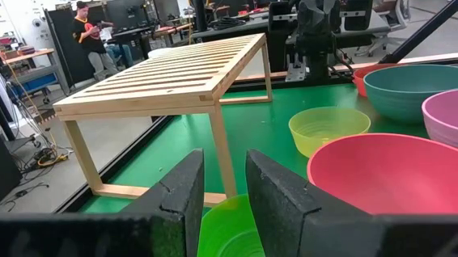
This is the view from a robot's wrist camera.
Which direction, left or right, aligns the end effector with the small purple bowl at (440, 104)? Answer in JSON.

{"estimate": "right"}

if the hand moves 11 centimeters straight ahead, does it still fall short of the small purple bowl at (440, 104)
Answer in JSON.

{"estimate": true}

